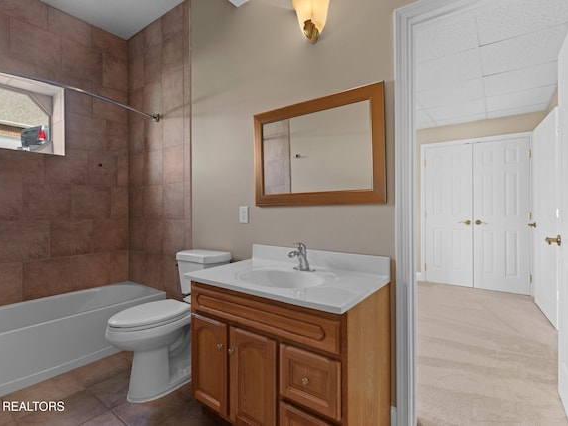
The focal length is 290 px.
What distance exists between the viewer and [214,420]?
1558 millimetres

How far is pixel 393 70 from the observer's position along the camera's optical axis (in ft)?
4.49

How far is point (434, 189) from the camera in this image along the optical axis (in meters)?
4.29

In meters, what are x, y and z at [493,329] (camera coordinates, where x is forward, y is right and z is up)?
(2.57, 1.93, -1.07)

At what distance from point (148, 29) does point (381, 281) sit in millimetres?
3138

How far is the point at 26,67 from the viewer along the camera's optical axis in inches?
95.0

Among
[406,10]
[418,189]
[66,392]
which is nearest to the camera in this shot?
[406,10]

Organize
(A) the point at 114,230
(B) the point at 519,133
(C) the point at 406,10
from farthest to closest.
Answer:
(B) the point at 519,133, (A) the point at 114,230, (C) the point at 406,10

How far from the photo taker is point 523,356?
2.09 meters

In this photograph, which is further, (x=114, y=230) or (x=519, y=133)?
(x=519, y=133)

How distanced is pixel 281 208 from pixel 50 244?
2.17 metres

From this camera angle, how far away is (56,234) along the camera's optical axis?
2.61 metres

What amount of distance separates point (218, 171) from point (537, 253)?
139 inches

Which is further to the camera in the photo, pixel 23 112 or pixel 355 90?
pixel 23 112

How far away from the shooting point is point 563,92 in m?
1.57

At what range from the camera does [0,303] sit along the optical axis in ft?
7.60

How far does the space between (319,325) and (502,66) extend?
2.92 meters

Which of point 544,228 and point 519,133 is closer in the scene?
point 544,228

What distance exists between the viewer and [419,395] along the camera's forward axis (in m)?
1.71

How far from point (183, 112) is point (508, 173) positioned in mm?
4020

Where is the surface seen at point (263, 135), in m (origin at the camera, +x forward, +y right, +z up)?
(1.87, -0.13, 0.51)

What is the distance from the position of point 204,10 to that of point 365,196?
6.60ft

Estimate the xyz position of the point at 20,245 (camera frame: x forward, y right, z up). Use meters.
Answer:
(2.42, -2.14, -0.27)
